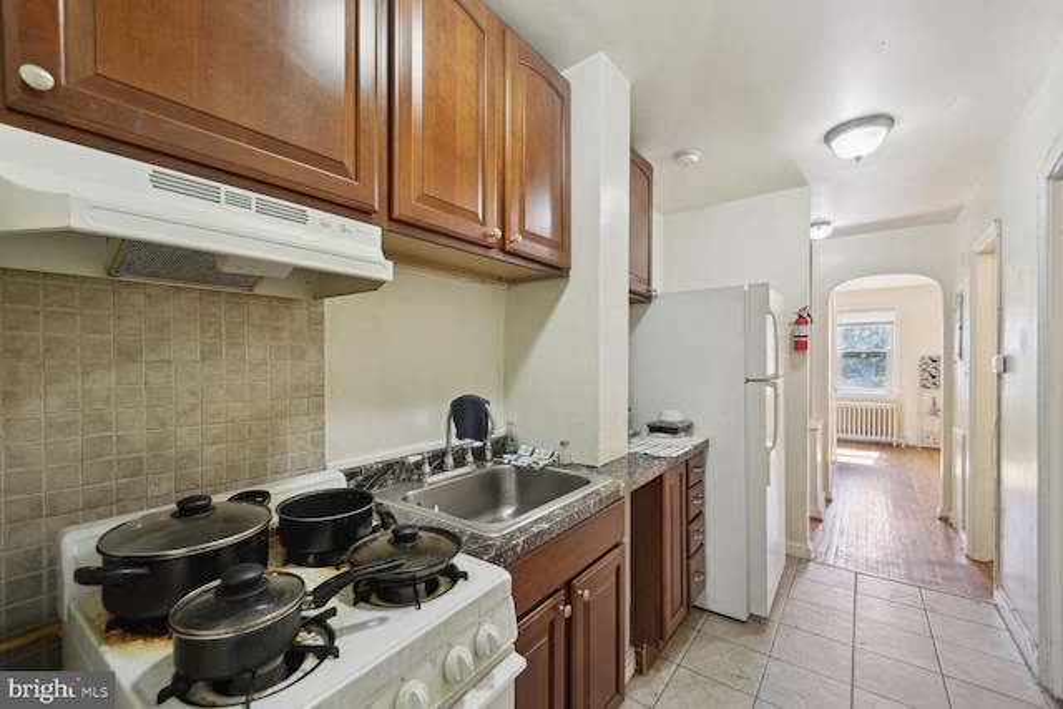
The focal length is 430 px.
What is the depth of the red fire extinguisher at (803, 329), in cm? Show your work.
Edge pixels: (804, 306), (798, 352)
Real size: about 31.5 cm
Size in pixels = sqrt((804 - 798)^2 + (352 - 306)^2) = 46 px
Depth = focal length * real size / size in pixels = 430 * 31.5 / 46 = 294.5 cm
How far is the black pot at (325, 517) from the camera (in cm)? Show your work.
Edge pixels: (277, 523), (373, 517)
Real size: about 21.0 cm
Size in pixels = sqrt((373 - 277)^2 + (523 - 517)^2) = 96 px
Depth = focal length * real size / size in pixels = 430 * 21.0 / 96 = 94.1 cm
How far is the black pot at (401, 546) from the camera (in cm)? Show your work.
Edge pixels: (346, 553), (460, 550)
Real size: about 22.7 cm
Size in pixels = sqrt((460 - 346)^2 + (553 - 550)^2) = 114 px
Depth = focal length * real size / size in pixels = 430 * 22.7 / 114 = 85.6 cm
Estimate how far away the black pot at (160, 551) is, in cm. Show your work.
Edge pixels: (101, 593), (268, 503)
Real size: about 31.8 cm
Size in pixels = sqrt((268 - 101)^2 + (593 - 503)^2) = 190 px
Depth = focal length * real size / size in pixels = 430 * 31.8 / 190 = 72.0 cm
